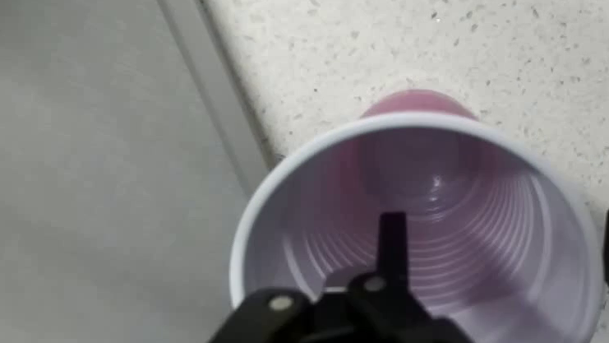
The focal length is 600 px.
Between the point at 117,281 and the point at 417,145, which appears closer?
the point at 417,145

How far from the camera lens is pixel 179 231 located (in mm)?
284

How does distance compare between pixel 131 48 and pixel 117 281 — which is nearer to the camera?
pixel 131 48

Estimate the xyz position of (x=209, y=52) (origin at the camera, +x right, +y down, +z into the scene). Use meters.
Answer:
(-0.036, -0.046, 0.241)

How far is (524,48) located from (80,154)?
195mm

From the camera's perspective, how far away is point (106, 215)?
0.288 metres

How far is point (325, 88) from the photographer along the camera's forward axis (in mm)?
254

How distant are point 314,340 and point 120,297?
20.8 centimetres

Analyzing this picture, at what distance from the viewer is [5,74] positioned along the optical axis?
274mm

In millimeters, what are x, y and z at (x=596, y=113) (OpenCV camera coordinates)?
(121, -24, 236)

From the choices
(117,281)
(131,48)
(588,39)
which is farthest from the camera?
(117,281)

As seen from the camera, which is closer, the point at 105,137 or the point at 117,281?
the point at 105,137

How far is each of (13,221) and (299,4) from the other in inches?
6.51

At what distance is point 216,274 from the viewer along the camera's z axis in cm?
28.8

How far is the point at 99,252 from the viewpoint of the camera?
0.967 ft

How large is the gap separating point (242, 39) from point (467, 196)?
114 mm

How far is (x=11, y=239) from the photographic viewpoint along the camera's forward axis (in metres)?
0.300

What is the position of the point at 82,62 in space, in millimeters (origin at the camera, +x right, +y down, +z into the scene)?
(-90, -45, 266)

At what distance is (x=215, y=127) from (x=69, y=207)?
80 mm

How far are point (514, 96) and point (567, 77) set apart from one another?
0.023m

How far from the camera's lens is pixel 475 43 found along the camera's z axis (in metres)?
0.236

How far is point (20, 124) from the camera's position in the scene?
0.920ft

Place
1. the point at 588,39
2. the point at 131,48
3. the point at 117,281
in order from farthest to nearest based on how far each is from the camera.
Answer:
1. the point at 117,281
2. the point at 131,48
3. the point at 588,39
